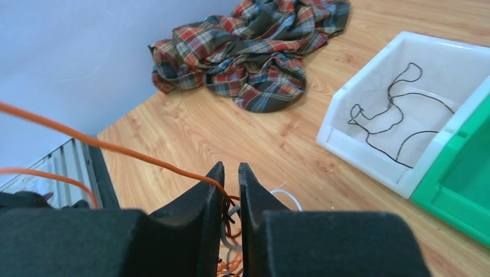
1. Hey, is the white bin at (453, 62) within 9 inches of your fingertips right now? (Y/N)
N
2. How far is the plaid shirt at (233, 53) beyond where the jaws currently end, along the gripper axis, in inches? Reply in plain English.
Still 12.6 inches.
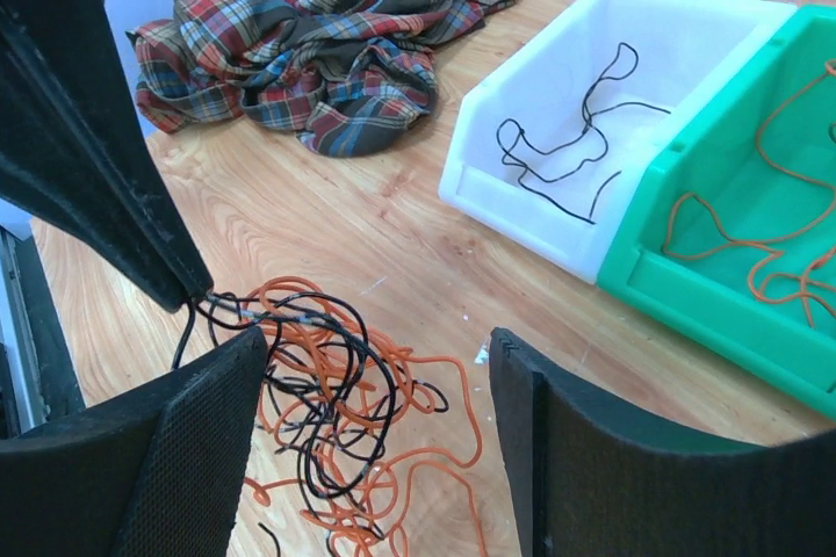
3. Hey, is the white bin at (694, 40) within 5 inches of your fingertips right now? (Y/N)
N
4. How far is the plaid cloth at (315, 66) beyond where the jaws currently end, along the gripper axis, in inches? Reply in plain English.
Still 13.8 inches.
